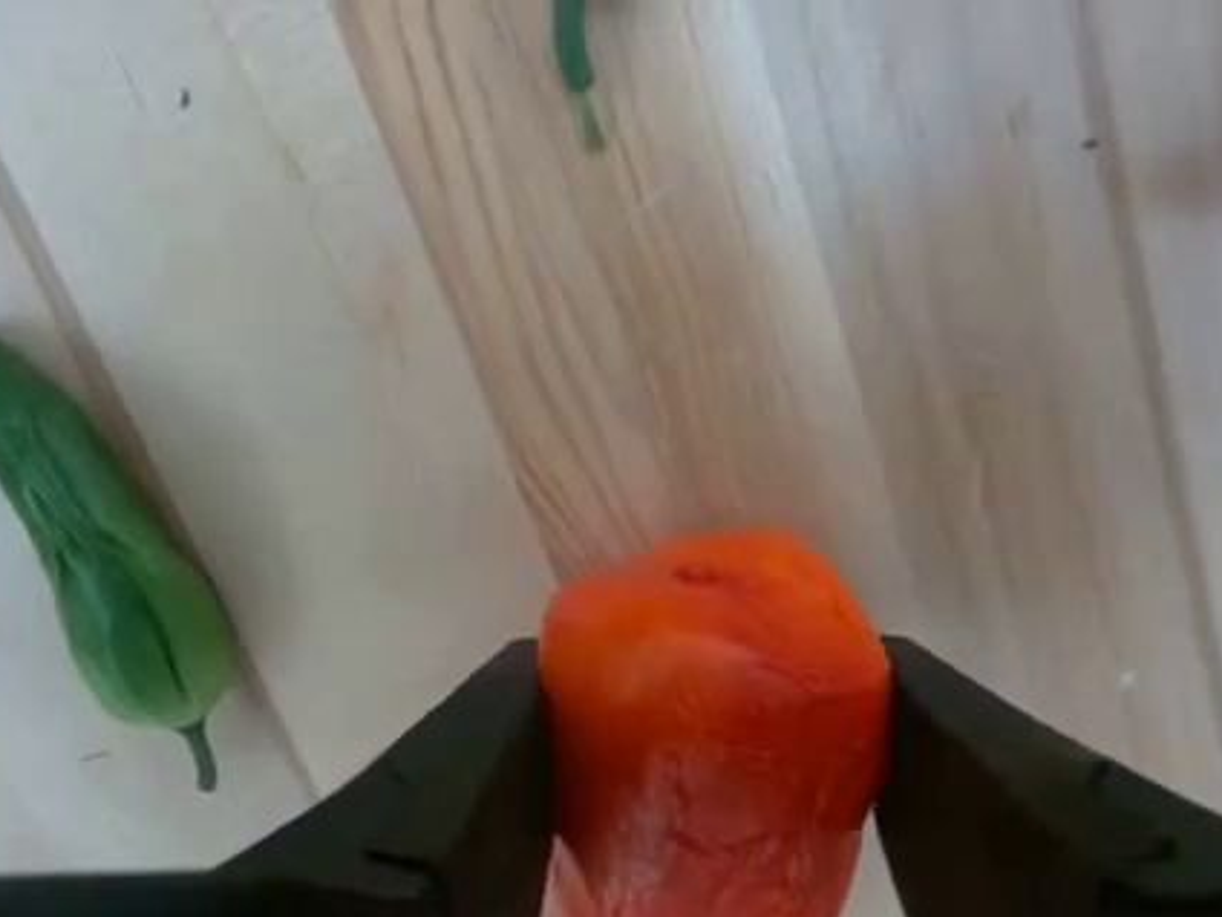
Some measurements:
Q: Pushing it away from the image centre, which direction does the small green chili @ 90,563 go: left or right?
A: left
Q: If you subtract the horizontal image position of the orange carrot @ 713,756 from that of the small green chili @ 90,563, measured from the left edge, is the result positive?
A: no
